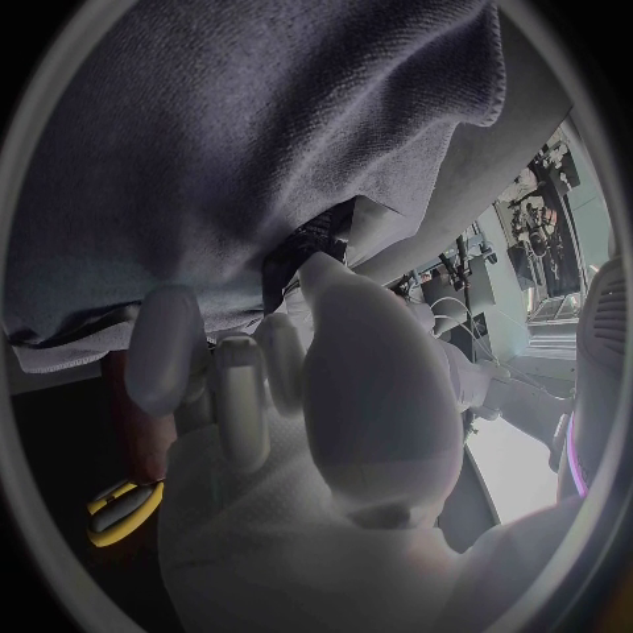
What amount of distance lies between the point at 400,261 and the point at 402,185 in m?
0.275

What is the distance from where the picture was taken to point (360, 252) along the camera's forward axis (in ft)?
0.614

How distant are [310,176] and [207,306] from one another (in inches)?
5.01

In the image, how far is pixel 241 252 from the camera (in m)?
0.100

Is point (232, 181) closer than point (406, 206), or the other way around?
point (232, 181)

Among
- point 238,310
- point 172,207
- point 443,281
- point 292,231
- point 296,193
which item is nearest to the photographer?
point 172,207

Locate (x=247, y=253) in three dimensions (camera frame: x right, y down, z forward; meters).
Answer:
(-0.041, -0.032, 0.105)

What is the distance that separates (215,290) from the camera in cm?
12.7

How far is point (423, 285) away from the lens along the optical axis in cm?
124.6

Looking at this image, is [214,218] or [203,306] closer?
[214,218]

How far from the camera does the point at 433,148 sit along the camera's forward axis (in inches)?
2.73

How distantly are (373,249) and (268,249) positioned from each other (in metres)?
0.134

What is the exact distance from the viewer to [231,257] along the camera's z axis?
0.330ft

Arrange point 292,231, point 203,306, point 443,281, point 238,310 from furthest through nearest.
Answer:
point 443,281 → point 238,310 → point 203,306 → point 292,231

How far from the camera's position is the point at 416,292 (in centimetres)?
128.6

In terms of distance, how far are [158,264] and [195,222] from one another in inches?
1.23

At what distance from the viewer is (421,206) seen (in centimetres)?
13.2

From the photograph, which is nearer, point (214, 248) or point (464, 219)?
point (214, 248)

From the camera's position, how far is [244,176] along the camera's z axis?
2.16 inches

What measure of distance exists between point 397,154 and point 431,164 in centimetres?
3.5

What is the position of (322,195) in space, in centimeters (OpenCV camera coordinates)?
(0.5, -5.1, 8.6)

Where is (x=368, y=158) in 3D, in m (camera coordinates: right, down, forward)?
(0.025, -0.056, 0.064)

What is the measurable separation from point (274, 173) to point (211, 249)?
2.03 inches
